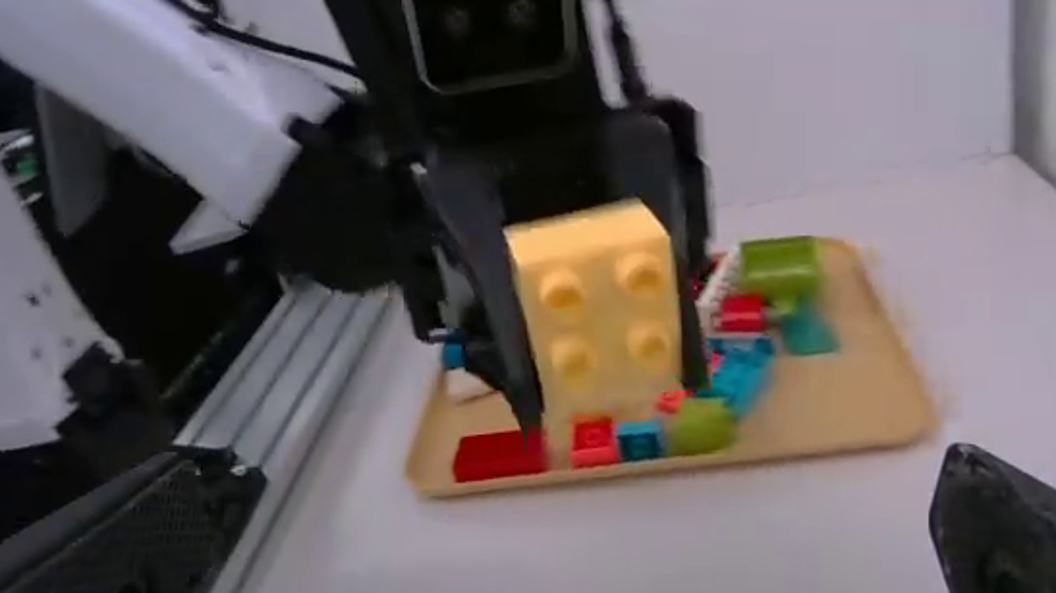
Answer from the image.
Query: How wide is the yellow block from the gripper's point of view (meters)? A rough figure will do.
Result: 0.03
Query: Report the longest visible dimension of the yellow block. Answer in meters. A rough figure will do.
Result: 0.04
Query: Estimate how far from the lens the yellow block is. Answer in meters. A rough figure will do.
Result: 0.15
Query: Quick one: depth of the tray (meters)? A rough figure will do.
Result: 0.53
